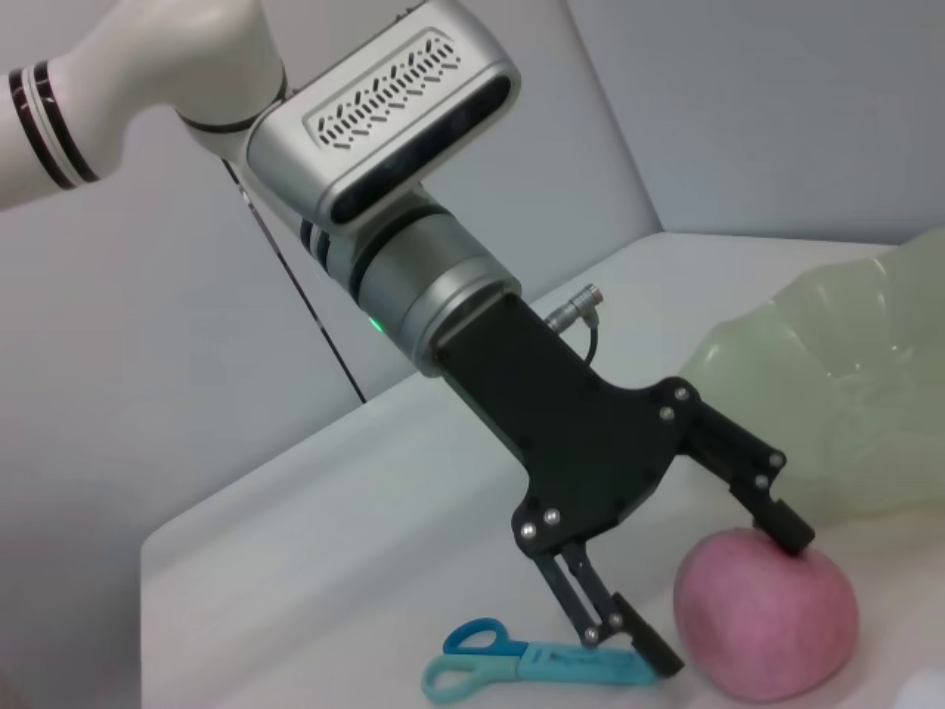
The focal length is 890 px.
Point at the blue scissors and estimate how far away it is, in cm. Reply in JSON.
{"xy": [535, 669], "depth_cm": 40.7}
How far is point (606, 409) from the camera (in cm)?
32.8
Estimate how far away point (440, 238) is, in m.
0.362
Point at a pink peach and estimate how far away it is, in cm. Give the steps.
Pixel: (771, 618)
Endpoints: (674, 615), (858, 615)
Apparent size = 858 − 674 = 184 px
Actual size ≈ 6.7 cm
Distance = focal length × actual size ÷ apparent size = 890 × 6.7 ÷ 184 = 32.4 cm
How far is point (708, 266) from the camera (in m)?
0.783
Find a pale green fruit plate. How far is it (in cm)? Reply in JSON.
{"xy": [827, 377], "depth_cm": 50.5}
